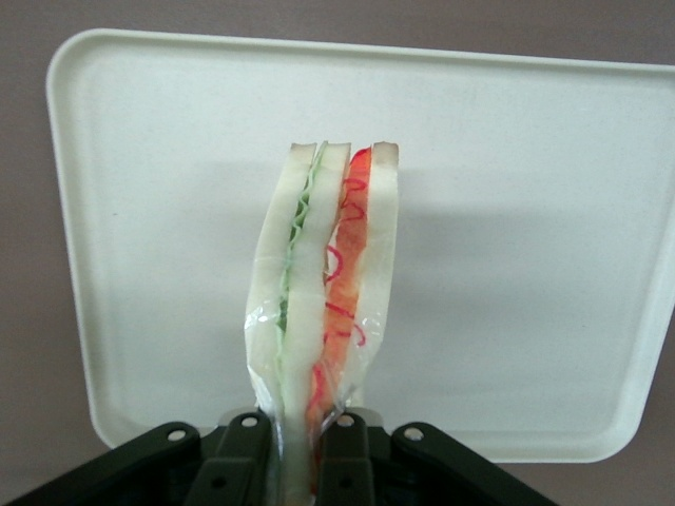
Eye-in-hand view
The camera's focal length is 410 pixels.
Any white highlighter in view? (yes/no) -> no
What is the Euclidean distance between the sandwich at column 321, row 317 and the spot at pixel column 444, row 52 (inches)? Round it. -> approximately 7 in
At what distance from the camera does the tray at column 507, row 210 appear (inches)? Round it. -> approximately 10 in
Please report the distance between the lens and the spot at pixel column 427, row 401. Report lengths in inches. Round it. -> approximately 11 in
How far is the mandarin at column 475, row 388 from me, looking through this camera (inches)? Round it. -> not visible
